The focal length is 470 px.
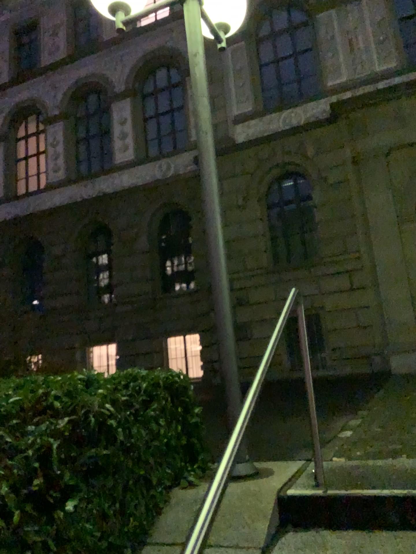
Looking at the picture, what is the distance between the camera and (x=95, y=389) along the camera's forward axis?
2457mm

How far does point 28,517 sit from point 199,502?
86cm

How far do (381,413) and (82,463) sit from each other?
8.94ft

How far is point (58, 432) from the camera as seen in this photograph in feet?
6.66

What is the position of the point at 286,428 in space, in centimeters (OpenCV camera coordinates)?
(65, 130, 382)

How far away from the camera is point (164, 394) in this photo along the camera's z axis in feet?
8.99

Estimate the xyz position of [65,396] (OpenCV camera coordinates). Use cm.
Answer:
(-71, 62, 231)

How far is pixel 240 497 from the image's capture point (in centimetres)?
223

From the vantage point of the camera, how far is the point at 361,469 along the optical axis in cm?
240

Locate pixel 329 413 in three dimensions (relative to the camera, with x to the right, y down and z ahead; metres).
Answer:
(1.09, 1.27, 4.16)

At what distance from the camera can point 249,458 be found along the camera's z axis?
3.01m

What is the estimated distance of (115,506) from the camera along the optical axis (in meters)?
2.01

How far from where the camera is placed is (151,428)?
2.42 meters

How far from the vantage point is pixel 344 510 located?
2100 mm
